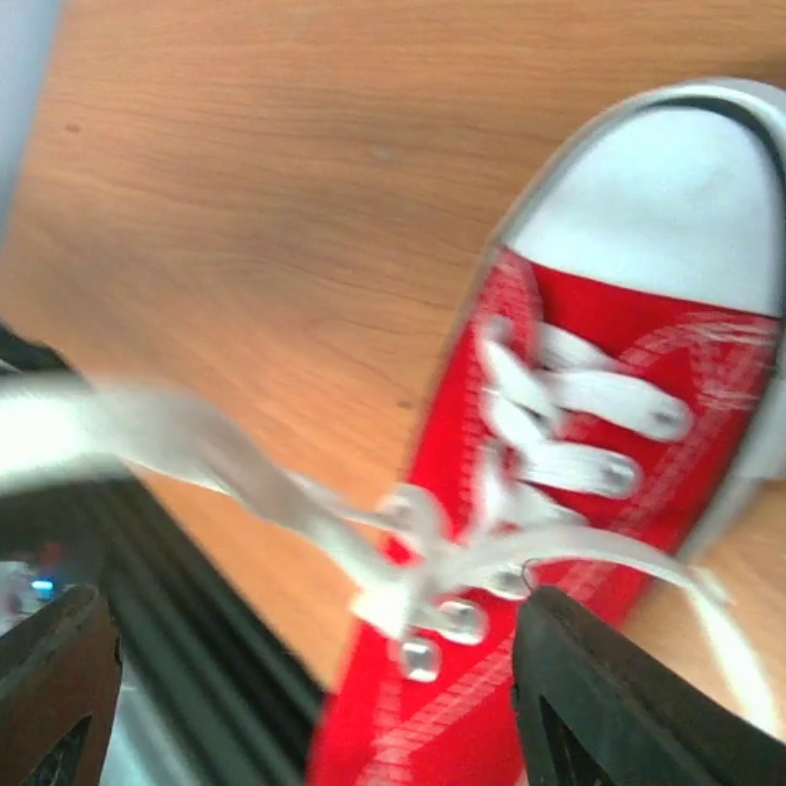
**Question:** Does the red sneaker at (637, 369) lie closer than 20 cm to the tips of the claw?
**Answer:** Yep

